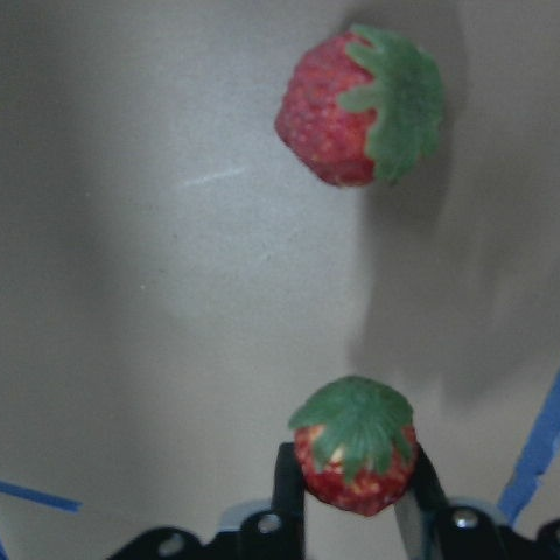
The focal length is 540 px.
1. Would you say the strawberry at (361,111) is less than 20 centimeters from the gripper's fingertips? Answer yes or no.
yes
